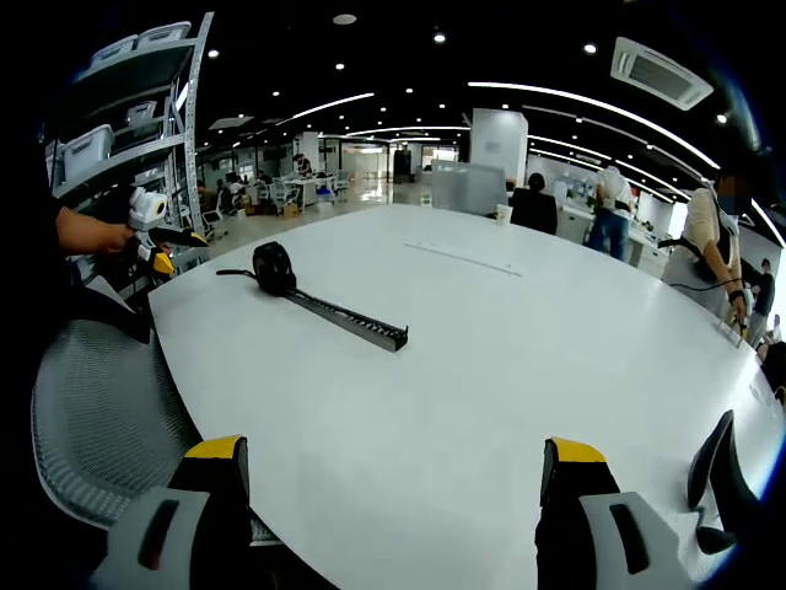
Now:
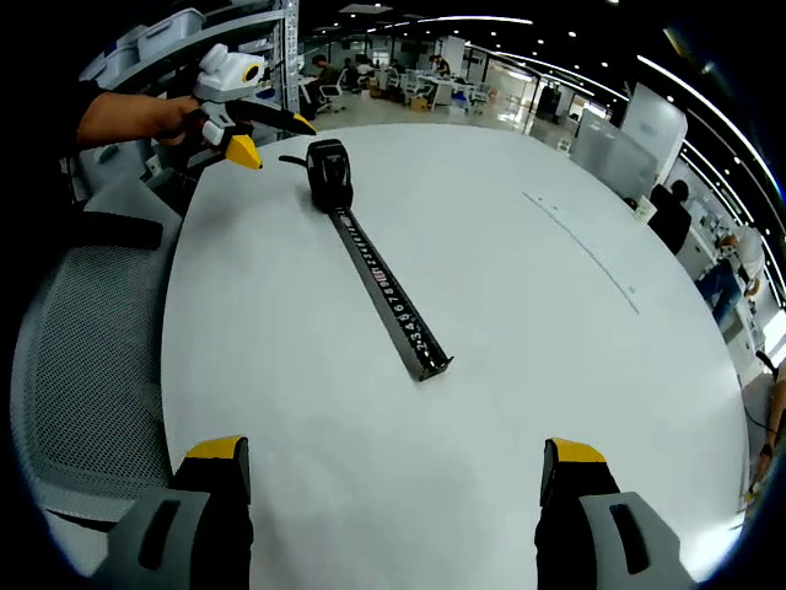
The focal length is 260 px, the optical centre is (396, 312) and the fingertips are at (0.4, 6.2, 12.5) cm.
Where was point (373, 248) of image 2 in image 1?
[327, 303]
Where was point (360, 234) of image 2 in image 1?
[314, 299]
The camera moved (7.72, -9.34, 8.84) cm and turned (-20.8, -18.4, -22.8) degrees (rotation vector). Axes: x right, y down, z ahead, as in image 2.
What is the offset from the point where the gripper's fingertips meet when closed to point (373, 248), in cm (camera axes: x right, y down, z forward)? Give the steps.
In image 1: (327, 303)
Lens distortion: small
With the camera's turn undone = (327, 303) rotated by (20.8, 18.4, 22.8) degrees = (438, 195)
Parallax in x = 438 − 373 = 65 px
Pixels from centre = 438 − 396 = 42 px
Depth = (focal length × move right − pixels from centre × move ahead) ÷ parallax = (260 × 7.72 − 42 × 8.84) ÷ 65 = (2007.2 − 371.28) ÷ 65 = 1635.92 ÷ 65 = 25.2 cm
Right of the camera = (x − centre x) × depth ÷ focal length = (373 − 396) × 25.2 ÷ 260 = -2.2 cm
Down from the camera = (y − centre y) × depth ÷ focal length = (248 − 312) × 25.2 ÷ 260 = -6.2 cm
From the fingertips = (right, down, depth) − fingertips = (-2.2, -6.2, 25.2) − (0.4, 6.2, 12.5) = (-2.6, -12.4, 12.7) cm
Between the fingers? no
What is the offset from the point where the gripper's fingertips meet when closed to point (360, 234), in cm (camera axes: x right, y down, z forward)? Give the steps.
In image 1: (314, 299)
Lens distortion: small
With the camera's turn undone = (314, 299) rotated by (20.8, 18.4, 22.8) degrees = (427, 186)
Parallax in x = 427 − 360 = 67 px
Pixels from centre = 427 − 396 = 31 px
Depth = (focal length × move right − pixels from centre × move ahead) ÷ parallax = (260 × 7.72 − 31 × 8.84) ÷ 67 = (2007.2 − 274.04) ÷ 67 = 1733.16 ÷ 67 = 25.9 cm
Right of the camera ≈ -3.8 cm
Down from the camera ≈ -8.2 cm
From the fingertips = (right, down, depth) − fingertips = (-3.8, -8.2, 25.9) − (0.4, 6.2, 12.5) = (-4.2, -14.4, 13.4) cm
Between the fingers? no
